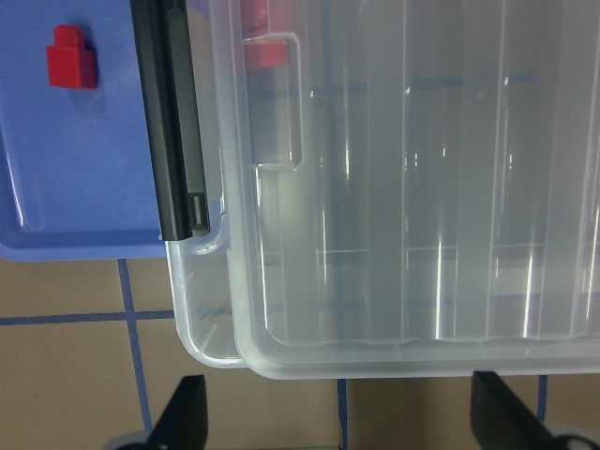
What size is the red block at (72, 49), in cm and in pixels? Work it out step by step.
Real size ≈ 5.9 cm
Opposite edges: (72, 24), (72, 88)
Apparent size = 88 − 24 = 64 px
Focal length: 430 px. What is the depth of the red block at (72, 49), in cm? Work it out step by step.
Distance from the camera = focal length × real size / apparent size = 430 × 5.9 / 64 = 39.6 cm
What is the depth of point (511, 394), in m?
0.13
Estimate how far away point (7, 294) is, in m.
0.48
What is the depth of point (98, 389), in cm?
50.1
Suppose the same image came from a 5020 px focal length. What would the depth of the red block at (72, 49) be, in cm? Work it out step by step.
Distance from the camera = focal length × real size / apparent size = 5020 × 5.9 / 64 = 462.8 cm
